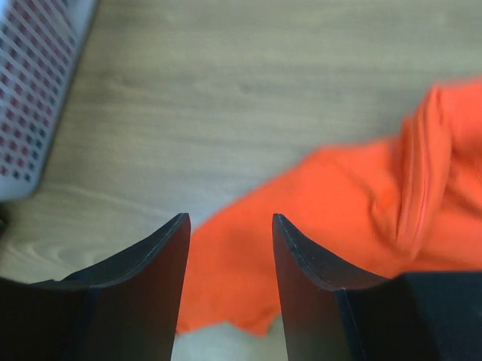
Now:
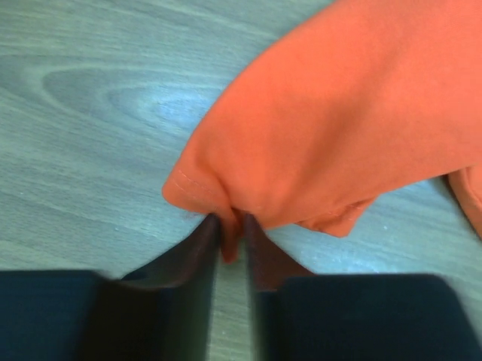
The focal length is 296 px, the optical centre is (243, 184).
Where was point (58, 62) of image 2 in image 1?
[102, 248]
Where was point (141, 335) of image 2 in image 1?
on the gripper
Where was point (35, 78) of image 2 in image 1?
[89, 258]
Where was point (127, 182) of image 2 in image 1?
hidden
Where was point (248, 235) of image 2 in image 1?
on the gripper
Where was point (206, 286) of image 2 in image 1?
on the gripper
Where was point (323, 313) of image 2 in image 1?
on the gripper
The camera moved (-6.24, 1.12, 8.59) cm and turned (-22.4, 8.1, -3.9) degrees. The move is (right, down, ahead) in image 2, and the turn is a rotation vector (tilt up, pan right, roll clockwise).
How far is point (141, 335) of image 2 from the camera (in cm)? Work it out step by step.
In image 1: it moves with the camera, so can't triangulate
Depth ≈ 4.7 cm
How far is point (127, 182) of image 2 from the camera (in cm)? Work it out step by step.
In image 1: hidden, so can't triangulate
Depth ≈ 15.4 cm
